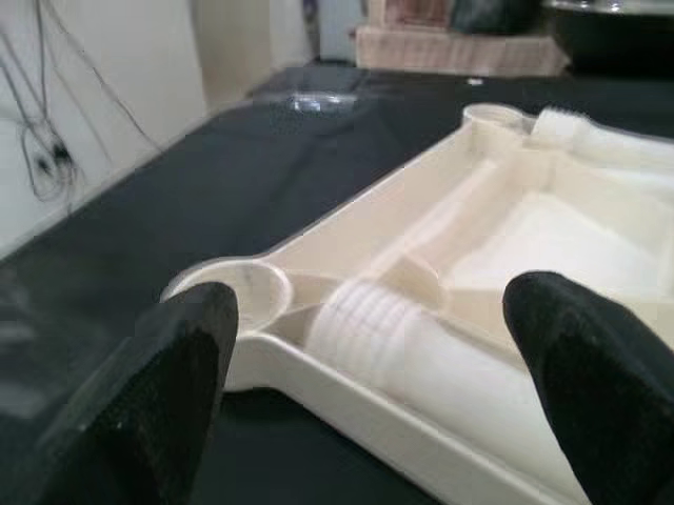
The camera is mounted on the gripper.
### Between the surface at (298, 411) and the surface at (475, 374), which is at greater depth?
surface at (298, 411)

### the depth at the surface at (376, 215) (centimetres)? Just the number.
23.6

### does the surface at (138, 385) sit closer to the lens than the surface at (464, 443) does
Yes.

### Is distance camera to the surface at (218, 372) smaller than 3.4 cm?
No.

